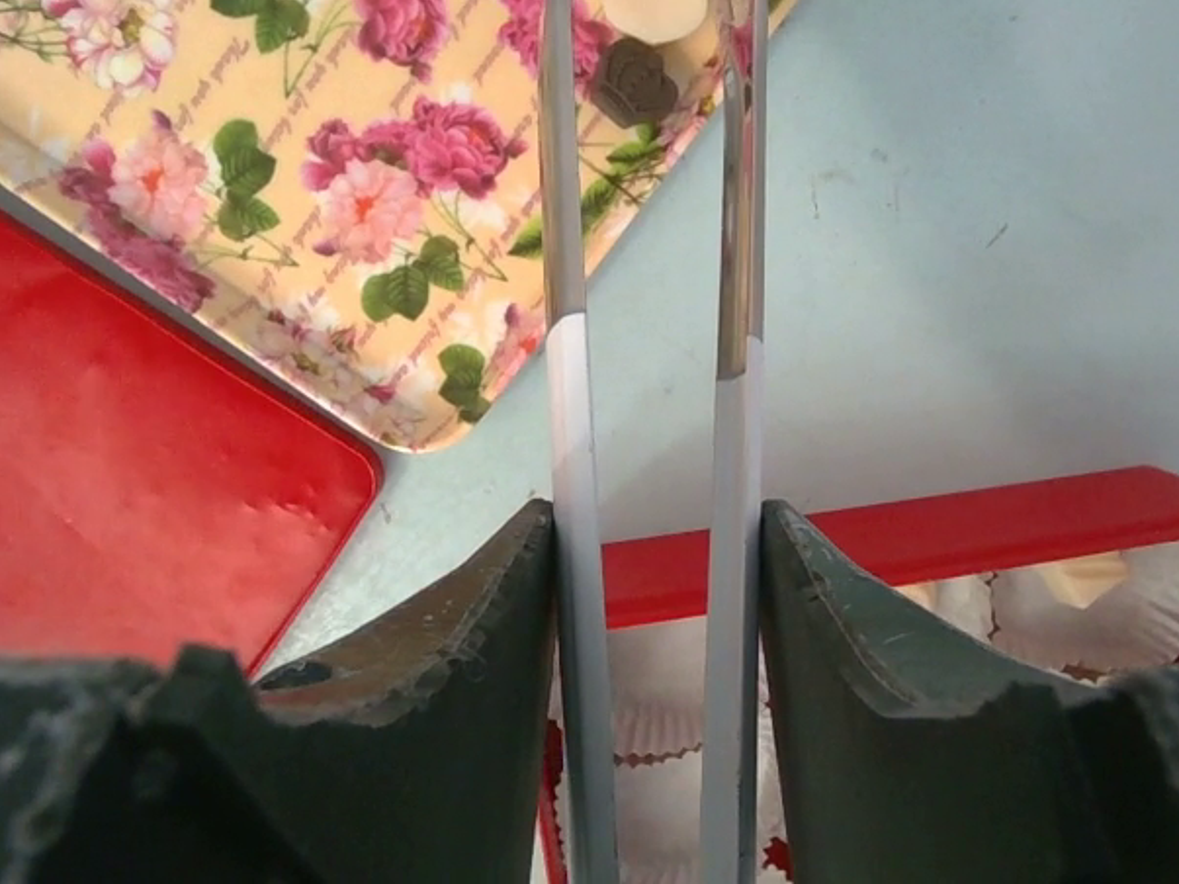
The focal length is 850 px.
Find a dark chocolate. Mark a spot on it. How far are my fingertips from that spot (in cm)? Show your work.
Where the fingertips would meet: at (656, 517), depth ≈ 14.9 cm
Dark chocolate: at (632, 92), depth ≈ 26.9 cm
Forward = object depth - fingertip depth = 26.9 - 14.9 = 12.0 cm
Right of the fingertips ≈ -0.8 cm
Down from the fingertips ≈ -12.1 cm
Distance = sqrt(forward^2 + right^2 + down^2) = sqrt(12.0^2 + (-0.8)^2 + (-12.1)^2) = 17.1 cm
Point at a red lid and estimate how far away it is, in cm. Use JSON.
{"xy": [96, 503], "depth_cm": 28.2}
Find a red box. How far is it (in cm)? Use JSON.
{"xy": [1029, 523], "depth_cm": 26.7}
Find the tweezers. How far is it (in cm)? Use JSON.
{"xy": [581, 589], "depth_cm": 13.3}
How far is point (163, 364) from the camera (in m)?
0.275
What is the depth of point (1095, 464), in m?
0.312
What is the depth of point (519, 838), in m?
0.107
